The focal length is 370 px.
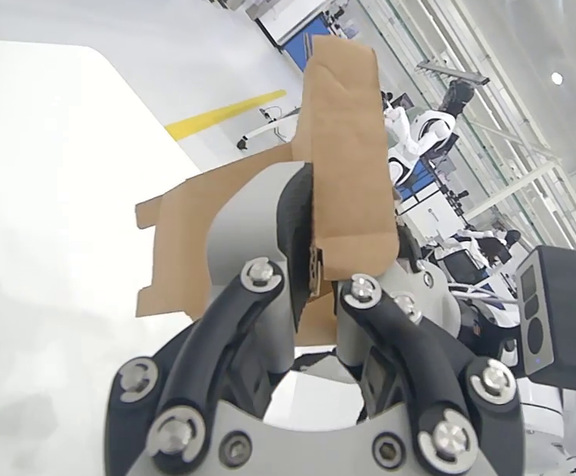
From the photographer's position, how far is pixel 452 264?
3826 millimetres

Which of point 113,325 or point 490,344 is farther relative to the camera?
point 113,325

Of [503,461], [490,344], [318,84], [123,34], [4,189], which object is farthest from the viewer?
[123,34]

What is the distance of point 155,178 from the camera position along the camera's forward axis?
21.50 inches

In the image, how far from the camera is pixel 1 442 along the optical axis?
0.257 meters

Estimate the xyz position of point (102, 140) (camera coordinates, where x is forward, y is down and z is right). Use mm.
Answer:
(492, -132, -250)

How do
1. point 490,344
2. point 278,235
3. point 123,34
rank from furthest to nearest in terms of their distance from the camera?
1. point 123,34
2. point 490,344
3. point 278,235

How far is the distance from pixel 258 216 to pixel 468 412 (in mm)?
70

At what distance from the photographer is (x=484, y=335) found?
23.5cm

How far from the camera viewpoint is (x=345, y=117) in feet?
0.421

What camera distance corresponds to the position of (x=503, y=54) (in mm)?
4885

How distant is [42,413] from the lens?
0.938 ft

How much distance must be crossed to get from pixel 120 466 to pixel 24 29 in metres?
1.950

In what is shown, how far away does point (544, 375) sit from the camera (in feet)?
0.566

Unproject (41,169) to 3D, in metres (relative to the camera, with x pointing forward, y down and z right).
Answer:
(0.391, -0.073, -0.262)

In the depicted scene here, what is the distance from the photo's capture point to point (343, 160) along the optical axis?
0.125m

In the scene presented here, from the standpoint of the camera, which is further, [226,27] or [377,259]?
[226,27]

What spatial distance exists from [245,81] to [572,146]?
16.475 feet

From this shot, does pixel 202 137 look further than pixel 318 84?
Yes

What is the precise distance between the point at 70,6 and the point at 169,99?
66.2 cm

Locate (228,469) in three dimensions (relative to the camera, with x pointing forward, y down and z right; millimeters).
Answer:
(63, 37, -9)

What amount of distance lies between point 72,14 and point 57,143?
1.871 meters

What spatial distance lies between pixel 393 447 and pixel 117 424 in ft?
0.166
